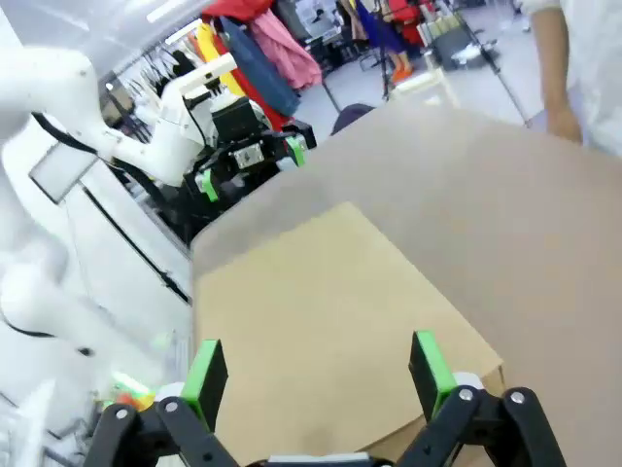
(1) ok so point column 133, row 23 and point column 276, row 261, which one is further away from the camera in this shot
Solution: point column 133, row 23
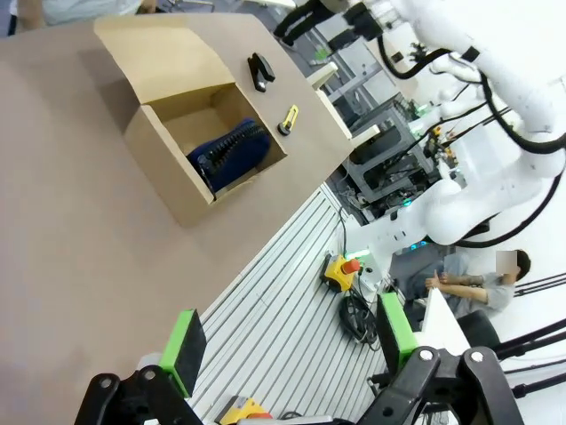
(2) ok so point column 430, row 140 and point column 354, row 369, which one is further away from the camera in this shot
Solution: point column 430, row 140
